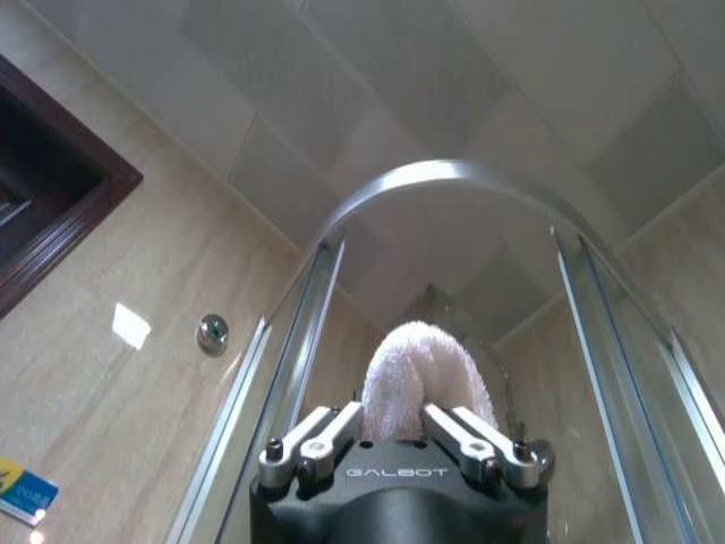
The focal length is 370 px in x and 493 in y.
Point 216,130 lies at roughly one hundred thirty-two centimetres from the camera.
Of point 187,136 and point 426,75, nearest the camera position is point 426,75.
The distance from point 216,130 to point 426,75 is seventy-five centimetres.
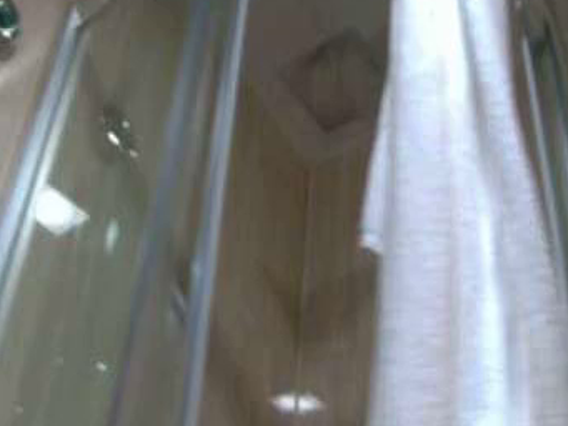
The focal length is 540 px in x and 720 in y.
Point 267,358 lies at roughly one hundred forty-nine centimetres from the camera.
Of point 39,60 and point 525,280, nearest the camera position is point 525,280.
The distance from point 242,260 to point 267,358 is twenty-one centimetres.
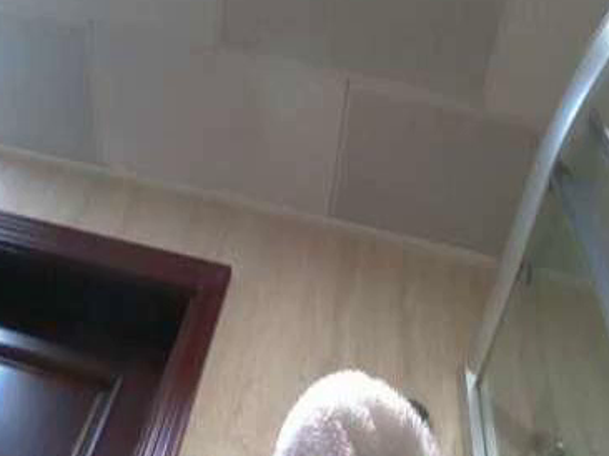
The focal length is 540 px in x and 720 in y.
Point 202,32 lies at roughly one hundred twenty-four centimetres from the camera.
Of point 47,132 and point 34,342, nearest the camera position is point 34,342.
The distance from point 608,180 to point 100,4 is one hundred six centimetres.
